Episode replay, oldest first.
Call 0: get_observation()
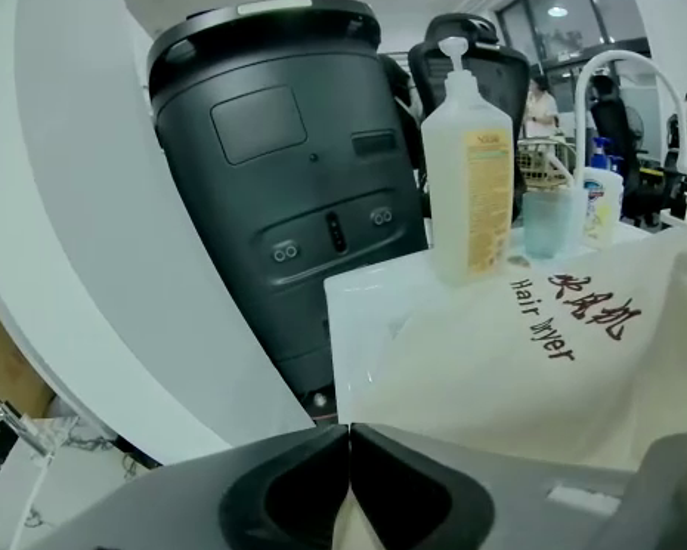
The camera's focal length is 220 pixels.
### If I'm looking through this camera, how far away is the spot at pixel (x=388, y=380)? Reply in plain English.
Maybe 19.1 centimeters.

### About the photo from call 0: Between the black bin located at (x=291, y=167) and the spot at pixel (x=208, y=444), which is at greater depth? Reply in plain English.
the black bin located at (x=291, y=167)

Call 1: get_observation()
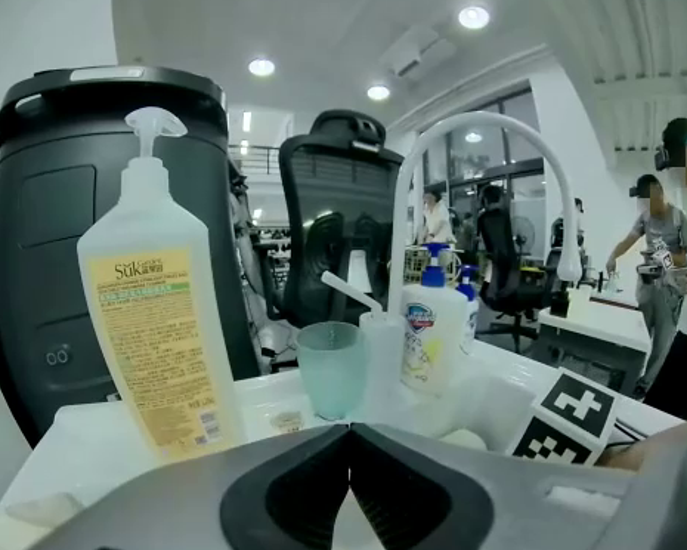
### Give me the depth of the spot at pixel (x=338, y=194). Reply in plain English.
It's roughly 76.2 centimeters from the lens.

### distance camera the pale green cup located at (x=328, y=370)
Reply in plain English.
22.0 centimeters from the camera.

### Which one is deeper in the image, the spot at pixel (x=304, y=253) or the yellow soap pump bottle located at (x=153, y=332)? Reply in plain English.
The spot at pixel (x=304, y=253) lies farther out.

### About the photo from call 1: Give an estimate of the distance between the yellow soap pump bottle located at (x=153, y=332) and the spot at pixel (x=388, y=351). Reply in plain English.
Close to 22.8 centimeters.

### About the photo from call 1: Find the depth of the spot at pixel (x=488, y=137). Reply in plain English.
418.4 centimeters.

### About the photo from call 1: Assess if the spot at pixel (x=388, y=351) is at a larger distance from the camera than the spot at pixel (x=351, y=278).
Nope.

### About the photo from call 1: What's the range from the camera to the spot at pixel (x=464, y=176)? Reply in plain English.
The camera is 483.1 centimeters from the spot at pixel (x=464, y=176).

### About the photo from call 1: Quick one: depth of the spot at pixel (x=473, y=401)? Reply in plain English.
29.2 centimeters from the camera.

